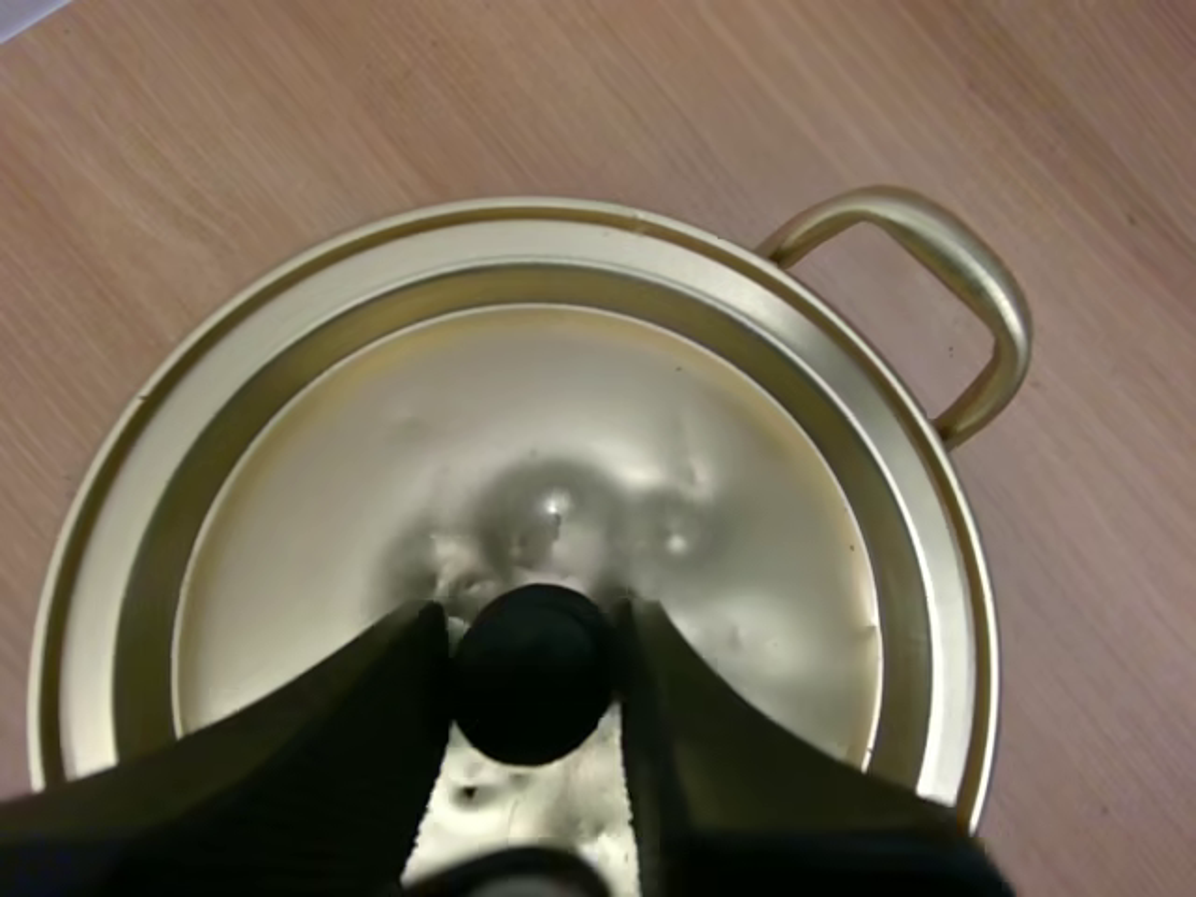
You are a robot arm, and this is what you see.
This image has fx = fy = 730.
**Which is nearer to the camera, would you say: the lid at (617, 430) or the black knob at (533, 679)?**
the black knob

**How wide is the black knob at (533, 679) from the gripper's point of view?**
~2.5 centimetres

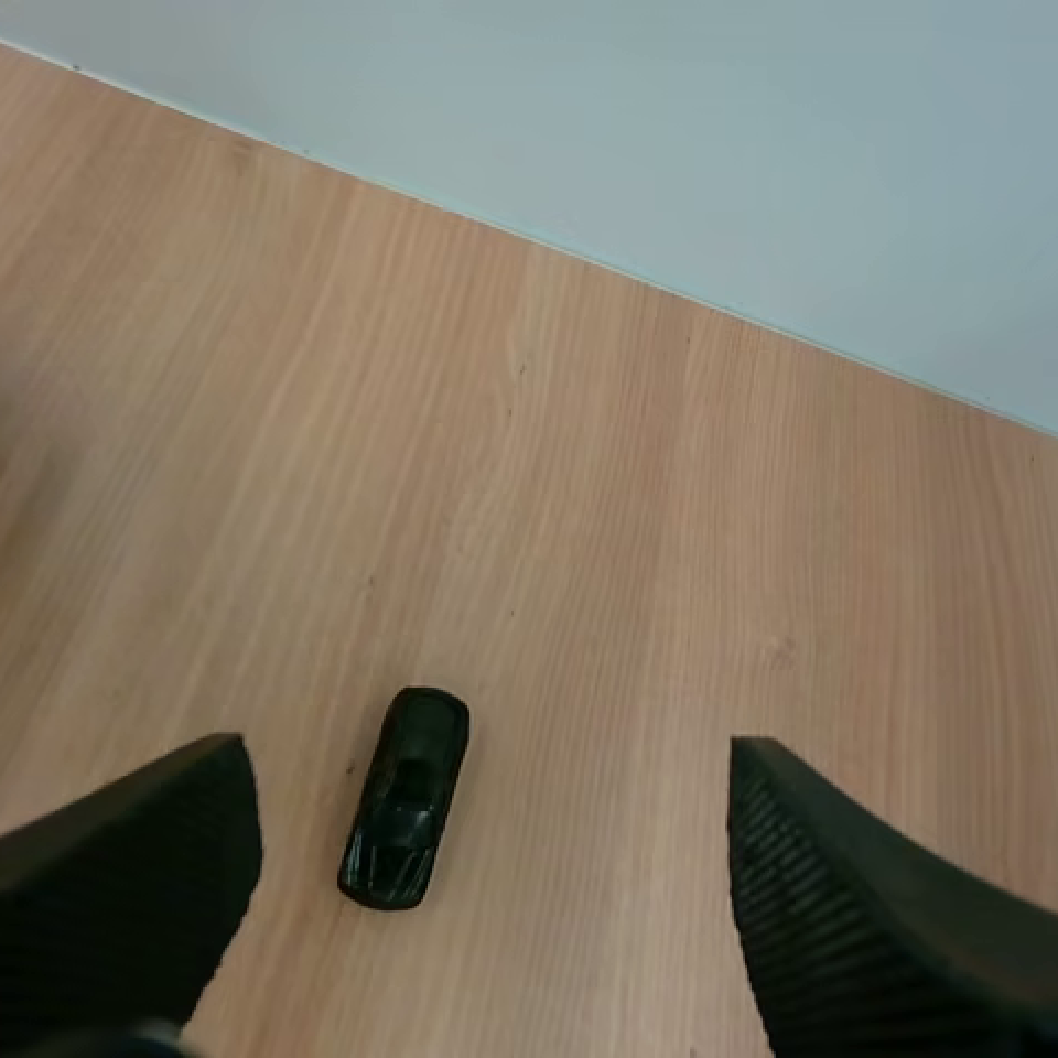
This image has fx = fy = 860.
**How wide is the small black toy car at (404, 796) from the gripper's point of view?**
~2.7 centimetres

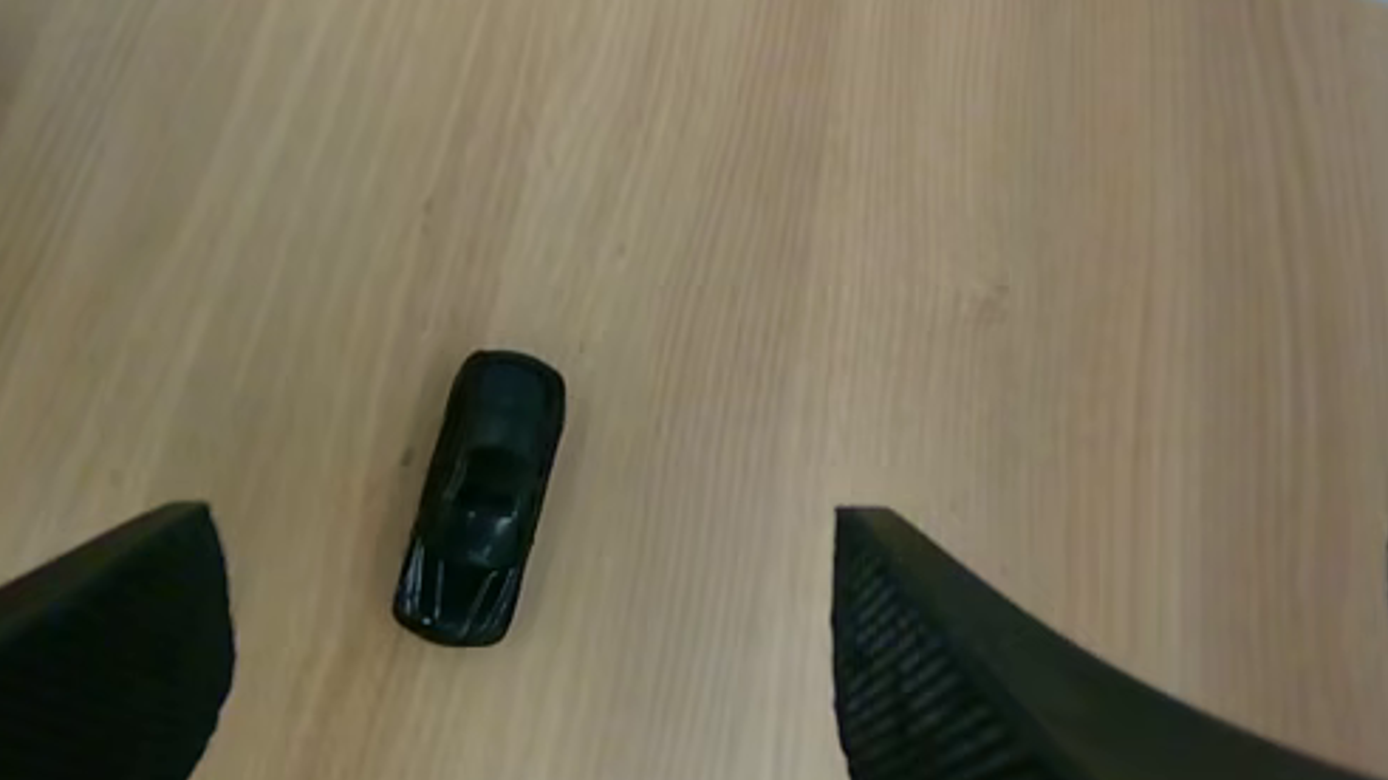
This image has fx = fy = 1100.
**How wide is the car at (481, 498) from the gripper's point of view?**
~2.7 centimetres

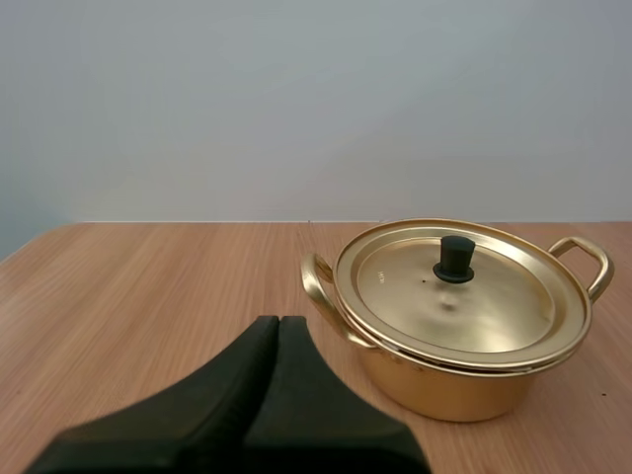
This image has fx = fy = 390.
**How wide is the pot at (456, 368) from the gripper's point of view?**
~15.6 centimetres

